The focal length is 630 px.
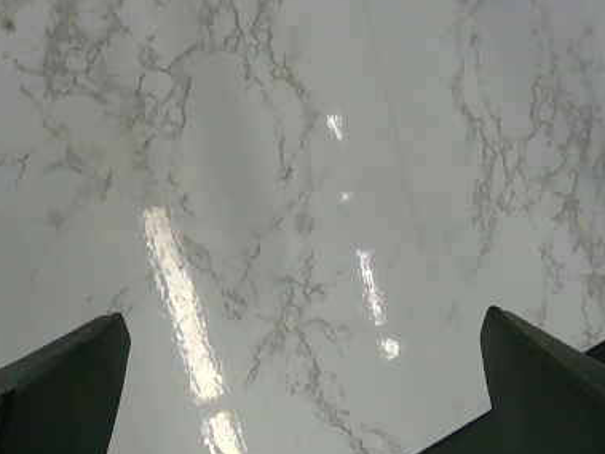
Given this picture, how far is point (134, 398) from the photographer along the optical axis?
1.025 feet

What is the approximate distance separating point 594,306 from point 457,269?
0.152m

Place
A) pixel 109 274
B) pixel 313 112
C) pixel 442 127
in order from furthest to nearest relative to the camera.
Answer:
pixel 442 127, pixel 313 112, pixel 109 274

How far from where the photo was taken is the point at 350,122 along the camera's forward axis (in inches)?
14.80

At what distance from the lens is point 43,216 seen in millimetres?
291

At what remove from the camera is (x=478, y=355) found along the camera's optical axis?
430 mm

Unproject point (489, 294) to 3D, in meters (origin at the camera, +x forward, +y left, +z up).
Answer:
(0.434, -0.130, -0.047)

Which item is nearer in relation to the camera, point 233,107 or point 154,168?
point 154,168

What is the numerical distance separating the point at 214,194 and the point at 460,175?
0.176m

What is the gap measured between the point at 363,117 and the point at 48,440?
0.306 m

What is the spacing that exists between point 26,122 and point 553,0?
379 mm

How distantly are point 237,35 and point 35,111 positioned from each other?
0.112 metres

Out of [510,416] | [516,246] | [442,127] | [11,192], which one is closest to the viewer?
[510,416]

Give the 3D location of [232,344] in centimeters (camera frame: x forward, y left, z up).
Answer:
(33.8, 3.8, -6.4)

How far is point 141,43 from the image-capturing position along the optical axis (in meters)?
0.314

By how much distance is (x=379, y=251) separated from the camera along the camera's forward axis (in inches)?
15.25

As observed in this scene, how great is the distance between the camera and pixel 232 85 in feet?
1.109

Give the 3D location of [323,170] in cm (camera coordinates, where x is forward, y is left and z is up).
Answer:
(36.7, -1.2, 3.3)

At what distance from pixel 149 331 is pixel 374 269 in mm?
143

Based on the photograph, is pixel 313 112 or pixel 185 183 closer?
pixel 185 183

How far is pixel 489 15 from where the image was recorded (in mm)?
433

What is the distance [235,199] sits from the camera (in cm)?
33.9

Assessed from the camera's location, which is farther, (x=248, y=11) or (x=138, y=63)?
(x=248, y=11)
